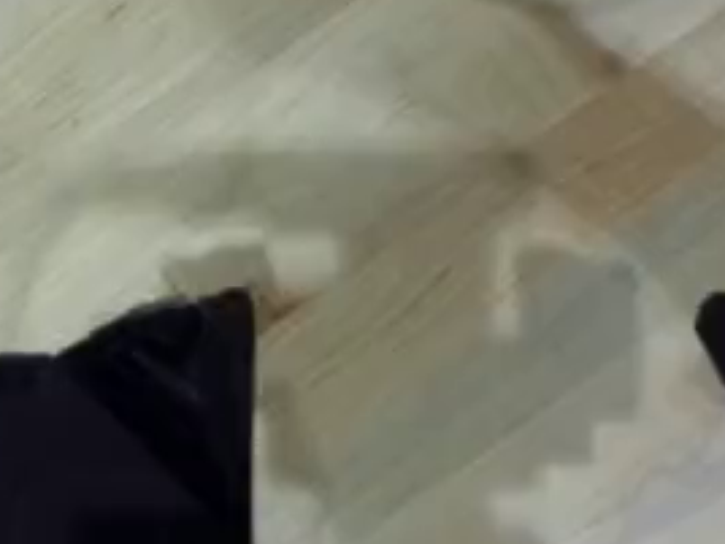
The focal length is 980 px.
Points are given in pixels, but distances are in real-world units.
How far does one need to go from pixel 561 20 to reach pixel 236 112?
140mm

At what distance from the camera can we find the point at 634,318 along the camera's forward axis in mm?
417

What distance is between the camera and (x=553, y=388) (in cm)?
41.5

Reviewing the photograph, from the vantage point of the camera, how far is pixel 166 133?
0.404 meters

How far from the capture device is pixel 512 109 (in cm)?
41.5

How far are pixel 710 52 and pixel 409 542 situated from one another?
0.236m

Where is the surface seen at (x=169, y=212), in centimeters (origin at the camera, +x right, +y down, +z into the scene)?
(-8.1, -2.5, 40.4)

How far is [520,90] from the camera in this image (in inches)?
16.34

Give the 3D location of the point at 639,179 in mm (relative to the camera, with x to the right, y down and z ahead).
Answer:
(113, -38, 418)

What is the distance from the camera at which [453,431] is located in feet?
1.351

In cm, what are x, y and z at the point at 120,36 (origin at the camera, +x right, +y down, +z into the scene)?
(-10.2, -9.9, 40.3)

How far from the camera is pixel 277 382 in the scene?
406 mm

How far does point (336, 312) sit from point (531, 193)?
3.70 inches

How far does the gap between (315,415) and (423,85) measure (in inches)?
5.66

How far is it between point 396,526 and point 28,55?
0.814ft

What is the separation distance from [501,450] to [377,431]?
0.051 meters

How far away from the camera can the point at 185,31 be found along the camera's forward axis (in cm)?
40.5

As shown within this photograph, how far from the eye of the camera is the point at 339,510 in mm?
408
